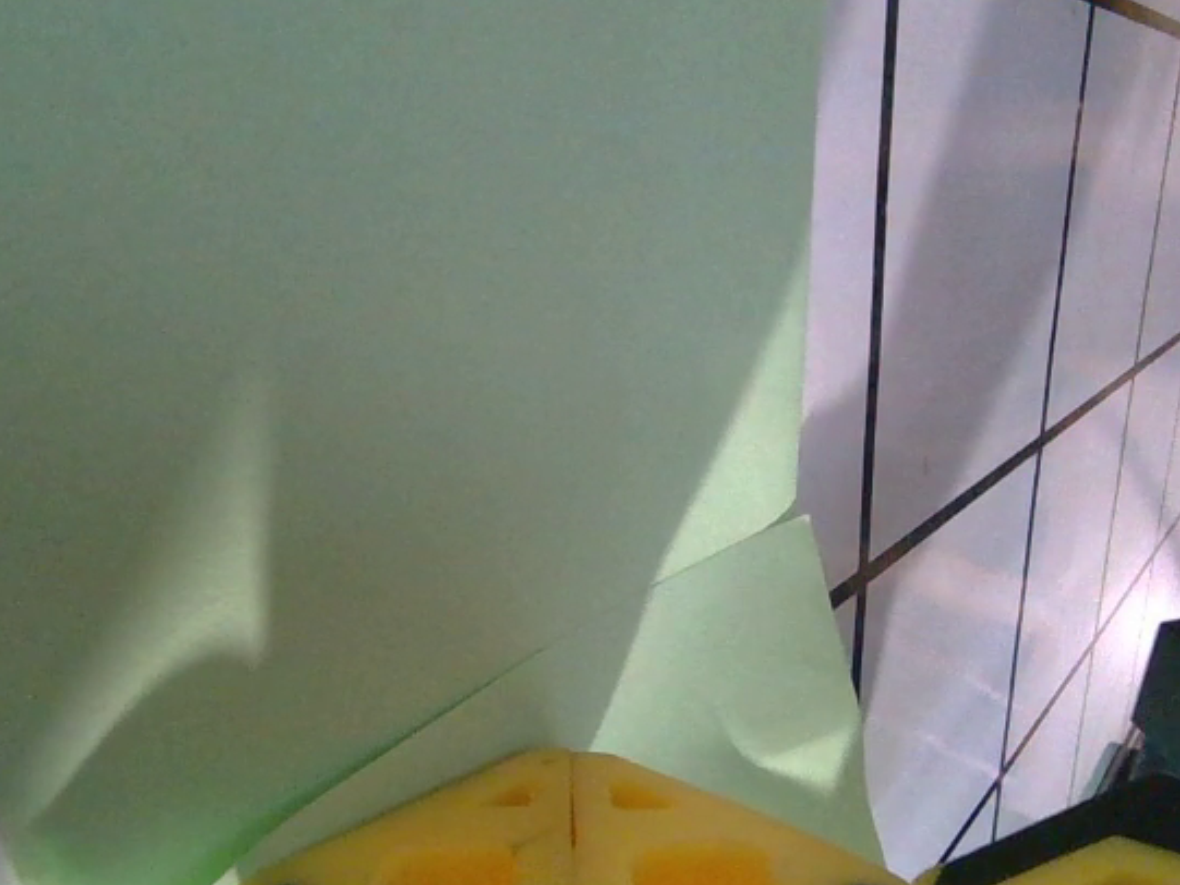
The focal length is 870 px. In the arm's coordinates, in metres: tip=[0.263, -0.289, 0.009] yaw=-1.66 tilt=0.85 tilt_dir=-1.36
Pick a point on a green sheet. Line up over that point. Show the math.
Green sheet: pixel (334, 325)
Where the gripper would land: (543, 787)
Offset right in the picture ≈ -0.023 m
Offset up in the picture ≈ 0.051 m
Picture right, in the arm's axes = (cos(yaw), sin(yaw)) = (cos(-1.66), sin(-1.66)) = (-0.089, -0.996)
Picture up, in the arm's axes = (-sin(yaw), cos(yaw)) = (0.996, -0.089)
Move = offset right × picture right + offset up × picture up = -0.023 × (-0.089, -0.996) + 0.051 × (0.996, -0.089) = (0.053, 0.018) m
Target = tip + move = (0.263, -0.289) + (0.053, 0.018) = (0.316, -0.271) m
Length of the move = √(0.053² + 0.018²) = 0.056 m
Already lined up (within 0.02 m)? 0.056 ≥ 0.02, so no
